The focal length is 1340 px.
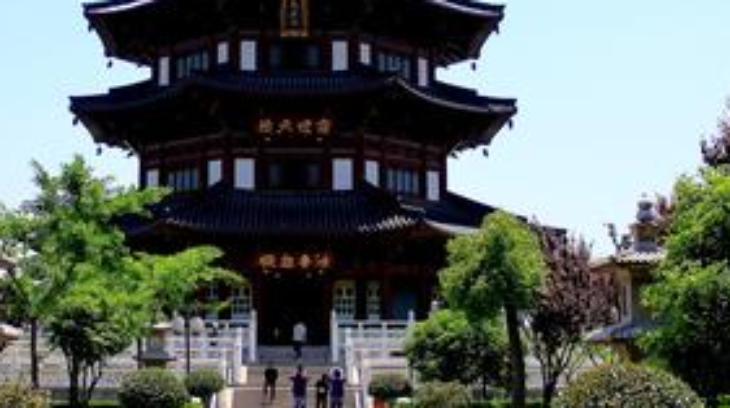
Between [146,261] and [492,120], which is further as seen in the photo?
[492,120]

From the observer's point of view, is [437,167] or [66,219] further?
[437,167]

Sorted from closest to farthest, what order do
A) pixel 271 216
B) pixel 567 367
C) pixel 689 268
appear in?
1. pixel 689 268
2. pixel 567 367
3. pixel 271 216

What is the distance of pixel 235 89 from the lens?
49574 mm

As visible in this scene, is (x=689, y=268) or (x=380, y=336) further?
(x=380, y=336)

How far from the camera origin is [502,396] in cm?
4382

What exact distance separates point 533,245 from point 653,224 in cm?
682

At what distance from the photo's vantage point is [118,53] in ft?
186

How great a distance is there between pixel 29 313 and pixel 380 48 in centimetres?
2627

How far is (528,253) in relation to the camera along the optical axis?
1205 inches

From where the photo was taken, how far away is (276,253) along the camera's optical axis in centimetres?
4949

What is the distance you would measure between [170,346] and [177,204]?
982cm

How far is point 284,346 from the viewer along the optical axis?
1943 inches

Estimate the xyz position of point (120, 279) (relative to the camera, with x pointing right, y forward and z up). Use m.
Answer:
(-6.17, 33.64, -1.90)

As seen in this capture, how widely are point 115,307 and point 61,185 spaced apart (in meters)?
3.52

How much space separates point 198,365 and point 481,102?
18.3 metres

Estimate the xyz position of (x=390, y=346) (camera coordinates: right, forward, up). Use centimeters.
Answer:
(81, 4349, -459)

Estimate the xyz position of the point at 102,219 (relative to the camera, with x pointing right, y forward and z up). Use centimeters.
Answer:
(-658, 3333, -39)

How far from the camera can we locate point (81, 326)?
31.2 m

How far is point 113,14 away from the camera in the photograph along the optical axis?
53994 millimetres

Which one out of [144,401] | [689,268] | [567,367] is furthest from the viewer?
[567,367]

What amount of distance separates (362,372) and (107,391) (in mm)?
8323

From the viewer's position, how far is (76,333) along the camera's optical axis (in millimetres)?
31334
